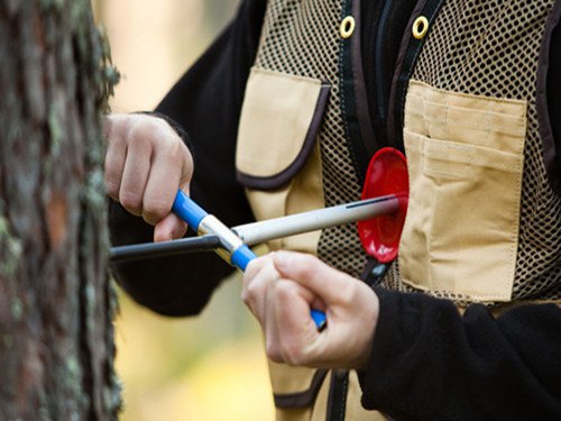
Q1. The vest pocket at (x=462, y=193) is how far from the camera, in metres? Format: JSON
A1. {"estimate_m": 1.431}

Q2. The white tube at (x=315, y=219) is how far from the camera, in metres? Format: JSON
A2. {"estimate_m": 1.467}

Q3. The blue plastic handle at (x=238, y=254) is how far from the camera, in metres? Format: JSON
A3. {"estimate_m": 1.343}

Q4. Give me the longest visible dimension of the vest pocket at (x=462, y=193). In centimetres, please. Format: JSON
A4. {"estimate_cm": 16.8}

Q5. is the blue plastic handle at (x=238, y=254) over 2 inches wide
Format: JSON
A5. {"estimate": false}

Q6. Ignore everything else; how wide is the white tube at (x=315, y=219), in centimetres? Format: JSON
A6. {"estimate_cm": 1.6}

